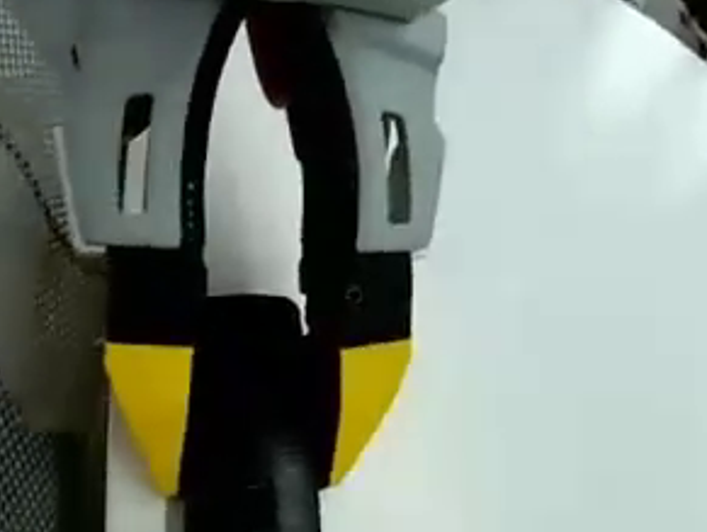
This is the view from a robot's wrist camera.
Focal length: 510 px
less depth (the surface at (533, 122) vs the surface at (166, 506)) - the surface at (166, 506)
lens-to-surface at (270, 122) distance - 0.225 m
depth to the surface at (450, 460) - 0.168 m
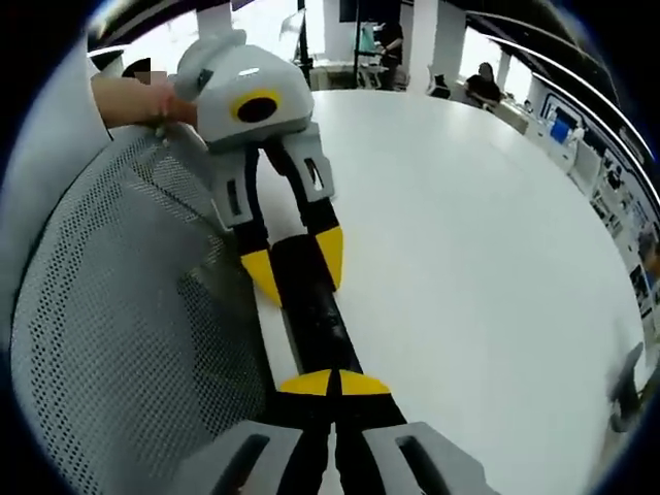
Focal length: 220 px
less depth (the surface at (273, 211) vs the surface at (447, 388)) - the surface at (447, 388)
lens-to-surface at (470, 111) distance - 0.601 m
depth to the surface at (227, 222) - 0.148 m
